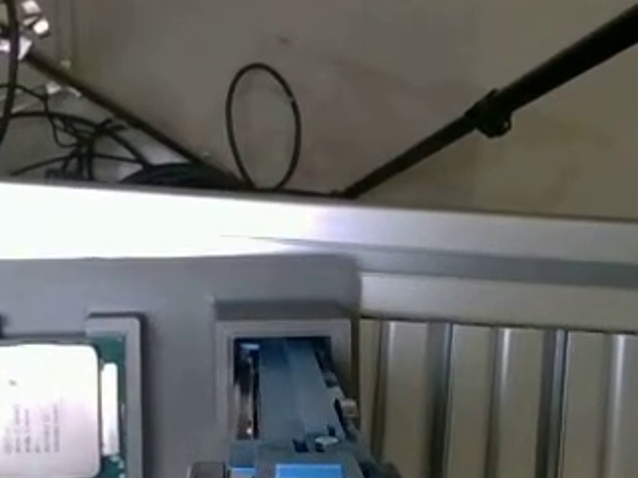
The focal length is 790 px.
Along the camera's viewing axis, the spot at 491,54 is 1.138 metres out.
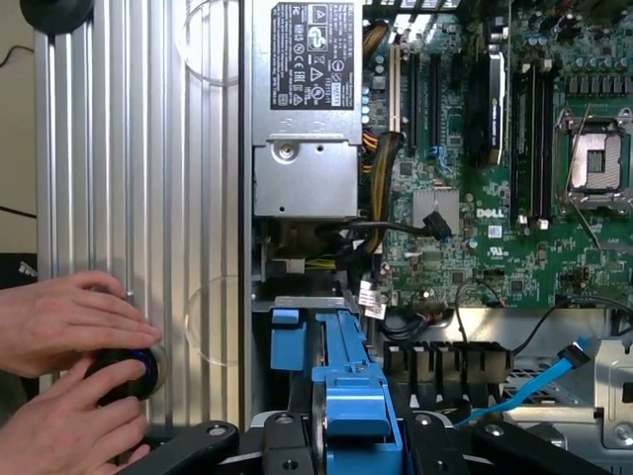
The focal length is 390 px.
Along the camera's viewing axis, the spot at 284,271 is 0.270 metres out.
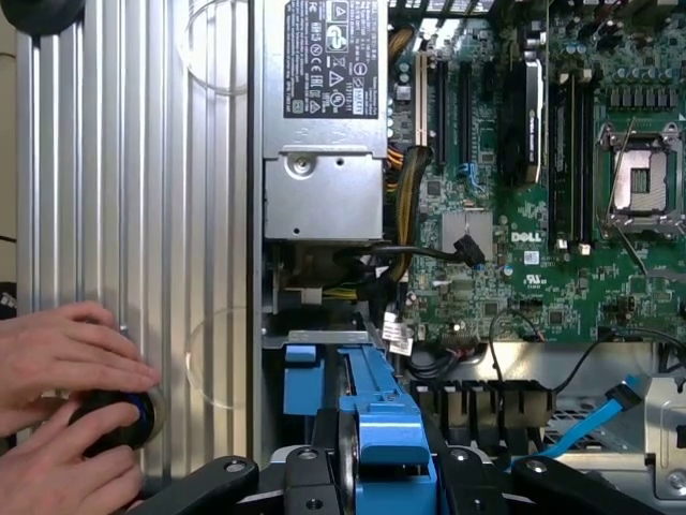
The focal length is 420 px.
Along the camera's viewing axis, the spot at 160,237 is 0.402 metres out.
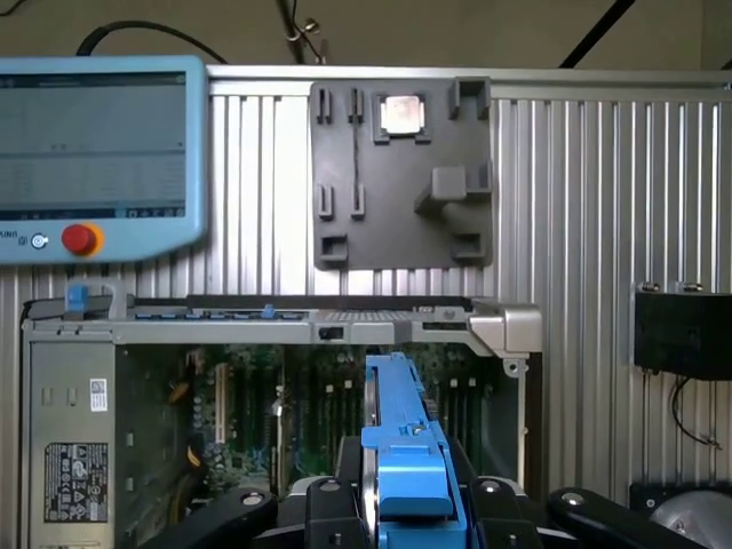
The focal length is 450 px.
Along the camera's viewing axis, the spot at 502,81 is 0.528 metres out.
